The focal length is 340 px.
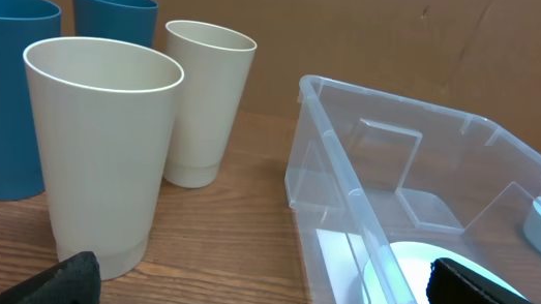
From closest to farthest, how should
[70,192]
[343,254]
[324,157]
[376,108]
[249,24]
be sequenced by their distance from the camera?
1. [70,192]
2. [343,254]
3. [324,157]
4. [376,108]
5. [249,24]

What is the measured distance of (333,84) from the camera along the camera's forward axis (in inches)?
16.09

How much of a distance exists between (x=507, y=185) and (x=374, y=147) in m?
0.161

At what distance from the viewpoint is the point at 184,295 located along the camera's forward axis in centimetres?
26.9

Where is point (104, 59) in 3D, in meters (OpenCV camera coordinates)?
(-0.119, -0.067, 0.239)

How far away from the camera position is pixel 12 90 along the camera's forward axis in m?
0.251

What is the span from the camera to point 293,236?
1.187ft

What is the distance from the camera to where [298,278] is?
0.314 m

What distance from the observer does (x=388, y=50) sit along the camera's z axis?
580 mm

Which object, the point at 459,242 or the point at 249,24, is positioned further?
the point at 249,24

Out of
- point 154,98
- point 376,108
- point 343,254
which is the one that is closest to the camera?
point 154,98

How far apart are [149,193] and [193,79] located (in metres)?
0.118

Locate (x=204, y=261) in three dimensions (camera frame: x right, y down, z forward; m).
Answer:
(-0.060, 0.099, 0.303)

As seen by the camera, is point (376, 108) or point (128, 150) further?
point (376, 108)

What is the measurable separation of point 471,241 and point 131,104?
0.441m

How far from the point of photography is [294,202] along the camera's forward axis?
15.33 inches

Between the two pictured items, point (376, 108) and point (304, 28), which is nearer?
point (376, 108)

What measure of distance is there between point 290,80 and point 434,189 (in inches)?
11.65

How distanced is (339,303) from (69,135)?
0.204 metres

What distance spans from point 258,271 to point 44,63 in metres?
0.233

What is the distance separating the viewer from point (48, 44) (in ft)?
0.677

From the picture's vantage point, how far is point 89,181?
0.207 meters

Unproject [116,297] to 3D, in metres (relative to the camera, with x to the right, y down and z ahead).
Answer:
(-0.117, 0.110, 0.252)
